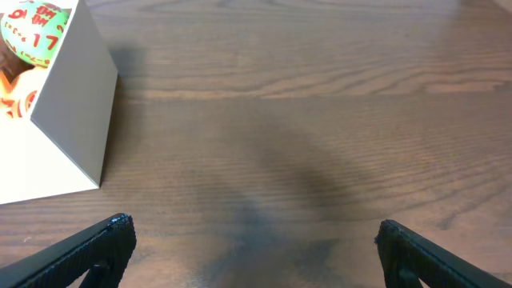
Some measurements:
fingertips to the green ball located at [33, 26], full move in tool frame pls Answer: Left 20.9 cm; up 7.0 cm; forward 19.2 cm
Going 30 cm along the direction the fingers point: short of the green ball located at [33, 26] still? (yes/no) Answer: No
